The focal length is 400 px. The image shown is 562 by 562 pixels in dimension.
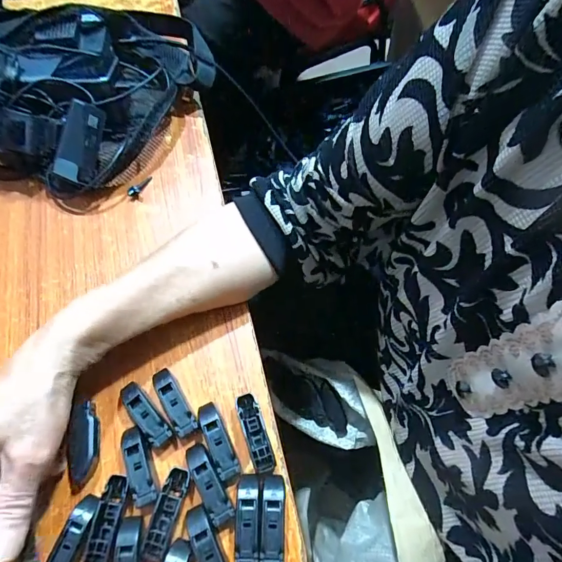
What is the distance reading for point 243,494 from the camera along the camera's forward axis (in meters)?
0.281

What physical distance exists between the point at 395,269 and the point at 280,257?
9.4 cm

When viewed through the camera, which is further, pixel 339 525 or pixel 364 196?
pixel 339 525

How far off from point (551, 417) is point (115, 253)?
0.356m

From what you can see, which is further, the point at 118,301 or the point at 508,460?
the point at 118,301

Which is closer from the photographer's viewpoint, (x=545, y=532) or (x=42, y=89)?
(x=545, y=532)

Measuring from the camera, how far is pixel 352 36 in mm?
926

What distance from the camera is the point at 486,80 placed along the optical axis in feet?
0.604

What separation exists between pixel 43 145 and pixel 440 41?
34.8 centimetres

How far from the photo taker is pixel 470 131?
0.197 metres

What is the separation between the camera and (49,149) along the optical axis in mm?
376

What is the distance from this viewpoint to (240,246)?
1.040ft

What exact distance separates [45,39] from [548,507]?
22.36 inches

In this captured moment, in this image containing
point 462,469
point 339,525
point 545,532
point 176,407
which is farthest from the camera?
point 339,525

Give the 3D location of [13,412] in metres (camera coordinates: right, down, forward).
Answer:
(-0.165, 0.081, 0.245)

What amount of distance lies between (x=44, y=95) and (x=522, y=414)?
465 mm

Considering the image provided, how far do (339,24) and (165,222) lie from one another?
0.733 m

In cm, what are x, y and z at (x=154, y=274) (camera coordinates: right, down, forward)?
(-9.6, -0.5, 30.1)

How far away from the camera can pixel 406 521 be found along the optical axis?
12.51 inches

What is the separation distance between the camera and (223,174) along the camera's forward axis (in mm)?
881

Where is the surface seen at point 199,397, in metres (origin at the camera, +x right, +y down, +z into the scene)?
(-0.065, 0.093, 0.317)

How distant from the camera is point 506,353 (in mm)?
222

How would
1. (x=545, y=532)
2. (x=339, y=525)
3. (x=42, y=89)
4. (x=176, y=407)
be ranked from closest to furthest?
(x=545, y=532), (x=176, y=407), (x=42, y=89), (x=339, y=525)
